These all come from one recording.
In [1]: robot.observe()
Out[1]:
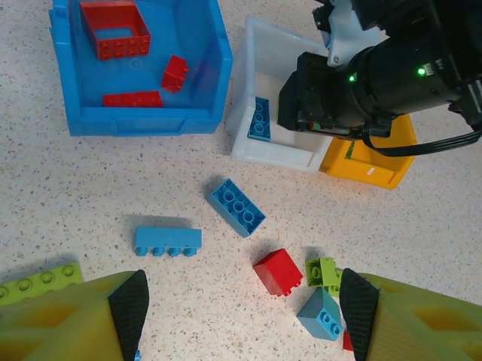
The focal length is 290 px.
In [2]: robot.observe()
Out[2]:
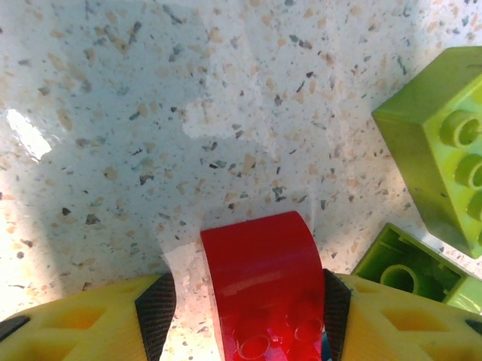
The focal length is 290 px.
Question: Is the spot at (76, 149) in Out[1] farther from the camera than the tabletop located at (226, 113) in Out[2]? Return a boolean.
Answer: True

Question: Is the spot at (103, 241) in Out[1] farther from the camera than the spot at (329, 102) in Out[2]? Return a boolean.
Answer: True

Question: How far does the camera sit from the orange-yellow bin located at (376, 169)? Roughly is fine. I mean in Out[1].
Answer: ~41 cm

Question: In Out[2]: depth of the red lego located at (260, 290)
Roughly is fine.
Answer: ~8 cm

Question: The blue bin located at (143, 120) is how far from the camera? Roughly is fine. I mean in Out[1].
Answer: ~30 cm

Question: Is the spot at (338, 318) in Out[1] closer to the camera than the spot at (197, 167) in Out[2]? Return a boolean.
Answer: False

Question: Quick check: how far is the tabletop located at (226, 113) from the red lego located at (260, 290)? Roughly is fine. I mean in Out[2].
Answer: ~5 cm

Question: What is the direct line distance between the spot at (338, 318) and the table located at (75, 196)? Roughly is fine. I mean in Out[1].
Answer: ~31 cm

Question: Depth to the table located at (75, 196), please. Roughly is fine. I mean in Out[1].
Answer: ~29 cm

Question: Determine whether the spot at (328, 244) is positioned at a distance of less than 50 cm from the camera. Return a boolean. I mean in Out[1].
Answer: True

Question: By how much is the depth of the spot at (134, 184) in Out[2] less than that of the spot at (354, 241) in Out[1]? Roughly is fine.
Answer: 33 cm

